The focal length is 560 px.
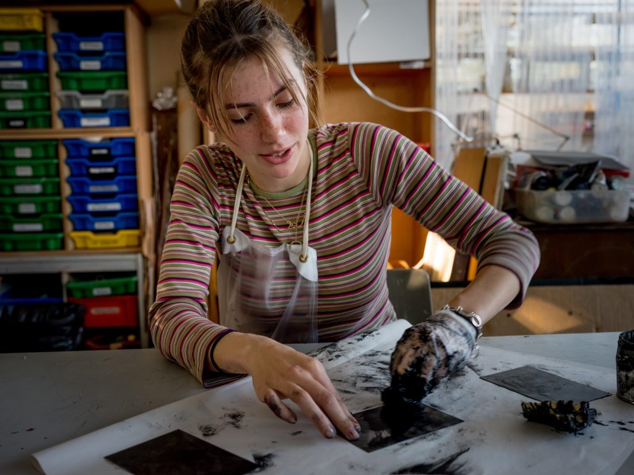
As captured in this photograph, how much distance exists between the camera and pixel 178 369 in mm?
928

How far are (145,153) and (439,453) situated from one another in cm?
243

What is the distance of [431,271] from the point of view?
7.41ft

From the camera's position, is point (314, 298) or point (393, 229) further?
point (393, 229)

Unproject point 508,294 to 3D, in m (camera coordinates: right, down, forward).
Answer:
(0.32, 0.10, 0.94)

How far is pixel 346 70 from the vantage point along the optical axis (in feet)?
8.09

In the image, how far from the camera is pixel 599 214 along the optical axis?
2.05 metres

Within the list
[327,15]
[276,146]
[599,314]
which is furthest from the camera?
[327,15]

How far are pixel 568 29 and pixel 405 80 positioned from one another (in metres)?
0.75

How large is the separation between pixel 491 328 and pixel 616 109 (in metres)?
1.27

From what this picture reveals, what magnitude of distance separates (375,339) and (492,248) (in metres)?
0.26

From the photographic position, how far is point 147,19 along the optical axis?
2.88 m

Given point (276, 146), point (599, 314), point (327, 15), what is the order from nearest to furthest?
point (276, 146), point (599, 314), point (327, 15)

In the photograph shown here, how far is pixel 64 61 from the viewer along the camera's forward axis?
2576 mm

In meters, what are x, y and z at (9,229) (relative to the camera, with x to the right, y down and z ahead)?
(-1.47, -0.04, 2.68)

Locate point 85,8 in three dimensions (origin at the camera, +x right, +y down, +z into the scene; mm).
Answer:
(-1037, -1026, 2502)

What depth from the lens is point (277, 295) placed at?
1141 millimetres

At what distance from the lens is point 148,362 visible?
97 centimetres

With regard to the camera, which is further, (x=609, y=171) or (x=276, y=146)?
(x=609, y=171)

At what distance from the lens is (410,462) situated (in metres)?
0.60

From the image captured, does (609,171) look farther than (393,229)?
No

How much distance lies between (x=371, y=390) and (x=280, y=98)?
0.51 m

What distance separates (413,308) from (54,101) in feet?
6.75
